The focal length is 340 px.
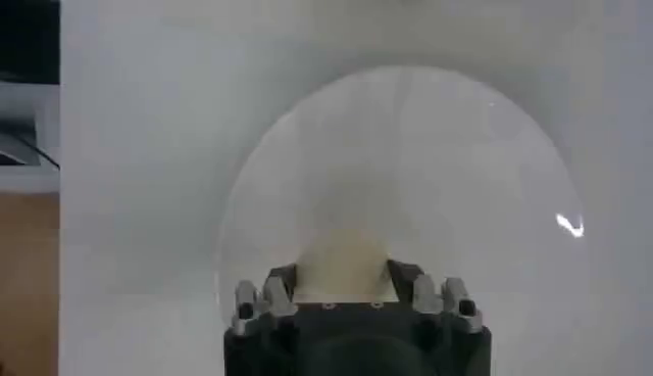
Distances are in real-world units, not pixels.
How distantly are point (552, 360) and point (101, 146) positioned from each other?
420 mm

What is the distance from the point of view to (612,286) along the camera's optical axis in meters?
0.33

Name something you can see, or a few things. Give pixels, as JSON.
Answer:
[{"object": "baozi", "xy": [346, 250]}]

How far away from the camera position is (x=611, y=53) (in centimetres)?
32.4

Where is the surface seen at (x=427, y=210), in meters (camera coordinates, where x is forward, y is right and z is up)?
(0.285, 0.081, -0.014)

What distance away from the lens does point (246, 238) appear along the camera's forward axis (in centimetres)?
25.3

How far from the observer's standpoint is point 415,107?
276 mm

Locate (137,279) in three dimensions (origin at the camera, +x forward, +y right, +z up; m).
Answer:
(0.241, -0.139, -0.061)

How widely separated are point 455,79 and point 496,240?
0.470 feet

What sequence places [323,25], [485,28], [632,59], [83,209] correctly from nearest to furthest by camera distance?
[83,209], [323,25], [485,28], [632,59]

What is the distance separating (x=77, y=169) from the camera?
23.3cm

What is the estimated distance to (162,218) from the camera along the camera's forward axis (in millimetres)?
245

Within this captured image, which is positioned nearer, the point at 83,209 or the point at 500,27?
the point at 83,209

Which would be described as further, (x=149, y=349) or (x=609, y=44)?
(x=609, y=44)

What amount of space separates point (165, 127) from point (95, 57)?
0.220 ft

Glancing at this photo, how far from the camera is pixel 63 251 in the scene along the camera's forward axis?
9.11 inches

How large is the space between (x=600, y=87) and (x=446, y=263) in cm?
23.0

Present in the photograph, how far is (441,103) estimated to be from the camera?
0.28 m
